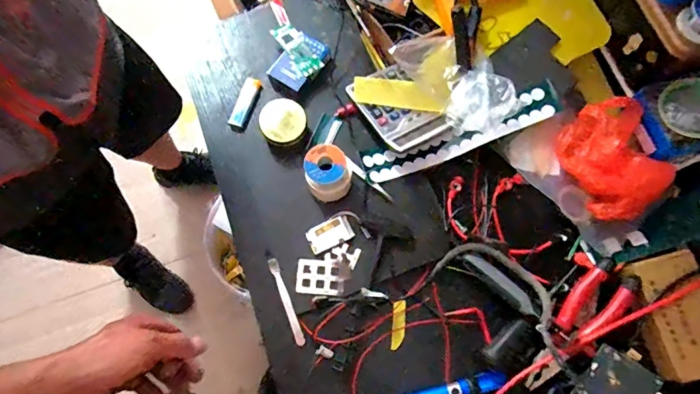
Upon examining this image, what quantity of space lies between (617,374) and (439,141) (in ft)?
1.218

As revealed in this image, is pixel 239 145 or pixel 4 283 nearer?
pixel 239 145

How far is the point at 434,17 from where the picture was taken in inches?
26.65

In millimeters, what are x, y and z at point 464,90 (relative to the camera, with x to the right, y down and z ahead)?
(158, -147, 618)

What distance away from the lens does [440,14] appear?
664 mm

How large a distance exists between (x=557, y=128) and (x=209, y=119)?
0.513 m

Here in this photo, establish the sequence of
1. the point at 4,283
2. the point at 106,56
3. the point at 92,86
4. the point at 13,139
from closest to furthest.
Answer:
1. the point at 13,139
2. the point at 92,86
3. the point at 106,56
4. the point at 4,283

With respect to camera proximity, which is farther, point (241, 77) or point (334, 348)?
point (241, 77)

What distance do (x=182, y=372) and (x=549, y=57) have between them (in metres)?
0.641

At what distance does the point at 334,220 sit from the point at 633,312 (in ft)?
1.312

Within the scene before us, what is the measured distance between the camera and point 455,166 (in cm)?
65.2

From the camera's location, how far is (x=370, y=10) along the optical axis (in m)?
0.707

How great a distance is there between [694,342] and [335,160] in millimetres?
509

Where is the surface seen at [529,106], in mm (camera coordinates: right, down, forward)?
(252, -128, 632)

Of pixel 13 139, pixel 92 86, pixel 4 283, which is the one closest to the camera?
pixel 13 139

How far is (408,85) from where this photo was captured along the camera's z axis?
0.676m

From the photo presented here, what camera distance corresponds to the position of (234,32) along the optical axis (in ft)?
2.310

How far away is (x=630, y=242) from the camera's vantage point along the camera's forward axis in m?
0.624

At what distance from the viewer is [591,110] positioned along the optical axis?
23.42 inches

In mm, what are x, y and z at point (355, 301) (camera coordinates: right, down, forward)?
(7, 136, 582)

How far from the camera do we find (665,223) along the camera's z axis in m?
0.652

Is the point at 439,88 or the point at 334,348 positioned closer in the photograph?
the point at 334,348

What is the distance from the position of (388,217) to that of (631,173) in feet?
1.030
